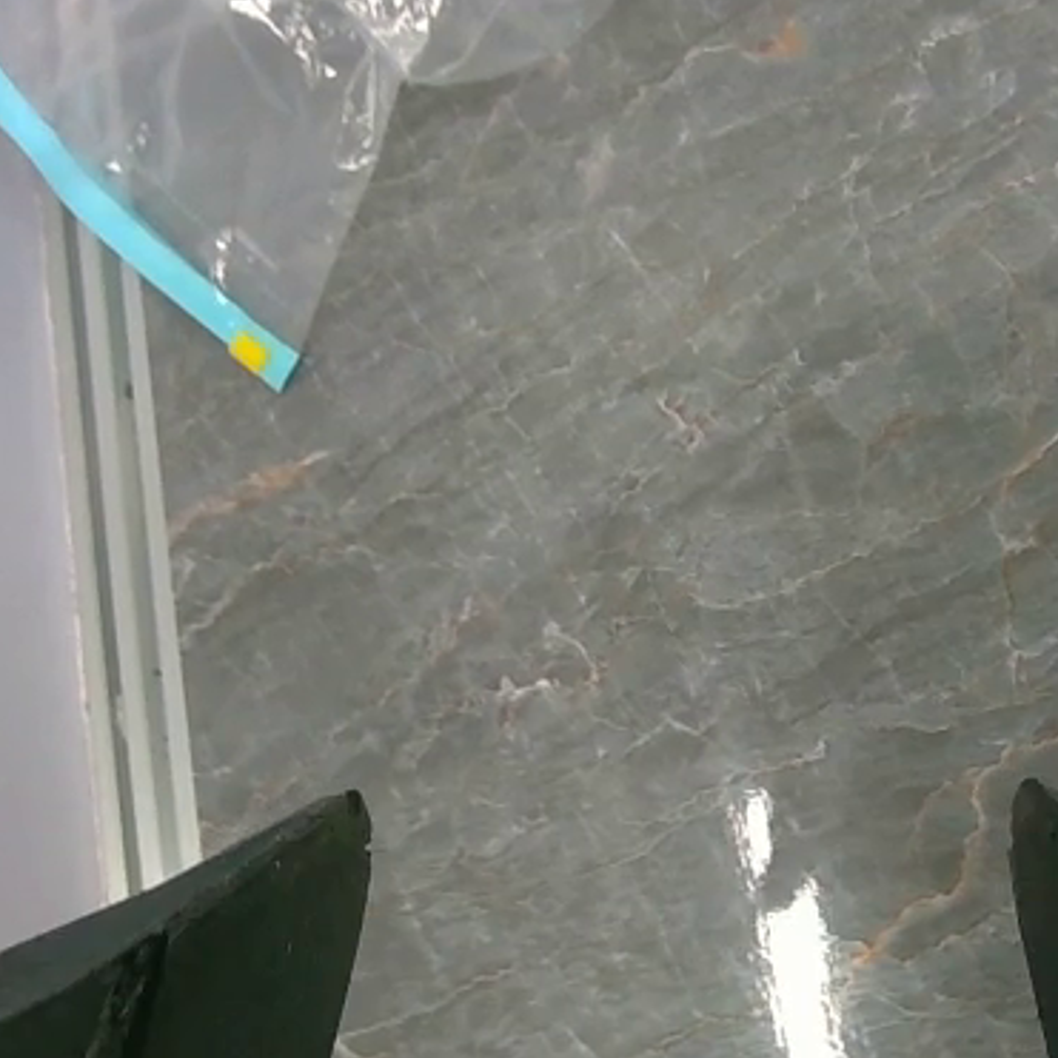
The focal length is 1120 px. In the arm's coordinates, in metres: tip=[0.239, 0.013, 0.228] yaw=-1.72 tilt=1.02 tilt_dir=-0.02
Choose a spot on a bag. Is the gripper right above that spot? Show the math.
Bag: pixel (203, 124)
Where the gripper would land: (829, 820)
Gap right in the picture ≈ -0.238 m
Gap up in the picture ≈ 0.272 m
Picture right, in the arm's axes = (cos(yaw), sin(yaw)) = (cos(-1.72), sin(-1.72)) = (-0.149, -0.989)
Picture up, in the arm's axes = (-sin(yaw), cos(yaw)) = (0.989, -0.149)
Move = gap right × picture right + gap up × picture up = -0.238 × (-0.149, -0.989) + 0.272 × (0.989, -0.149) = (0.304, 0.195) m
New position = tip + move = (0.239, 0.013) + (0.304, 0.195) = (0.543, 0.208) m
Distance to move = √(0.304² + 0.195²) = 0.361 m
Lined up (within 0.02 m)? 0.361 ≥ 0.02, so no
